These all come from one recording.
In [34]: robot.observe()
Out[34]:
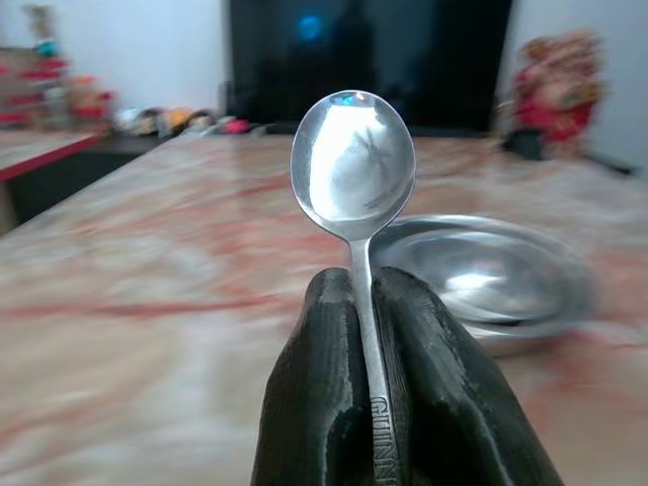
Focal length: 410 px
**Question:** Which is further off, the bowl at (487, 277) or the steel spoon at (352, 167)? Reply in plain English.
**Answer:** The bowl, it's more distant.

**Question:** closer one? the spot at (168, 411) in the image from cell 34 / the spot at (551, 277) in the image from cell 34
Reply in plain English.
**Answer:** The spot at (168, 411) in the image from cell 34 is the nearer one.

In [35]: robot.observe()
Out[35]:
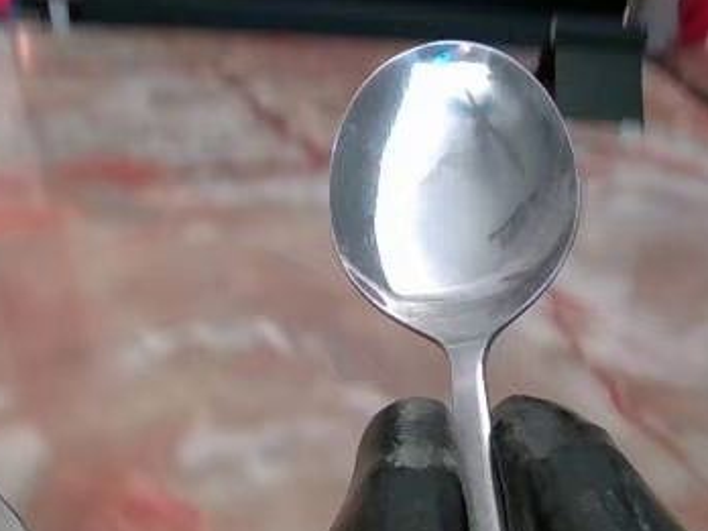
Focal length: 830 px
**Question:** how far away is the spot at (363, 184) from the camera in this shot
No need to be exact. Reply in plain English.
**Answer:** Roughly 13 cm.

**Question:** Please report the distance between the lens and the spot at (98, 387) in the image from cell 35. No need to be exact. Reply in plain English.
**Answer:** Estimated at 28 cm.

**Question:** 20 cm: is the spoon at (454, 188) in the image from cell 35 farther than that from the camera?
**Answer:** no

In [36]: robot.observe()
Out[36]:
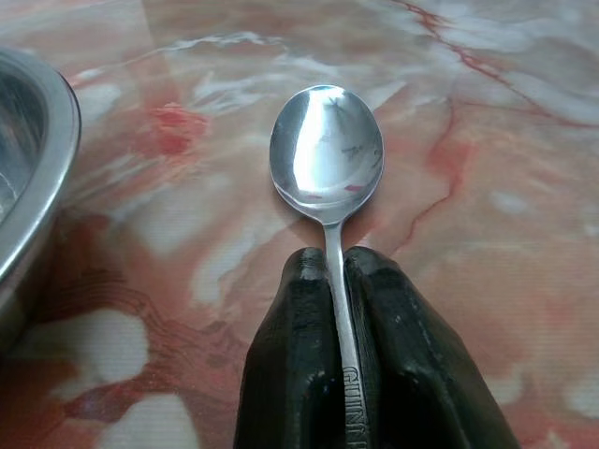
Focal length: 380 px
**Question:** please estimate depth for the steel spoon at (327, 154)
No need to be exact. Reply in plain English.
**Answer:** Around 13 cm.

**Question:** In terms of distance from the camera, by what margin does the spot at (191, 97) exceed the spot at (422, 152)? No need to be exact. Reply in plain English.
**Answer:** Just about 4 cm.

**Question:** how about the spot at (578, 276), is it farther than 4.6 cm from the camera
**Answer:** yes

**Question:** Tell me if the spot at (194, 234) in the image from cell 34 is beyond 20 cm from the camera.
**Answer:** yes

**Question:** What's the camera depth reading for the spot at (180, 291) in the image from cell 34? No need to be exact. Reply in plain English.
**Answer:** It's roughly 34 cm from the lens.

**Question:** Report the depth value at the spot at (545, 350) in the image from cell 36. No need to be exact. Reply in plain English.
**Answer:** Close to 10 cm.

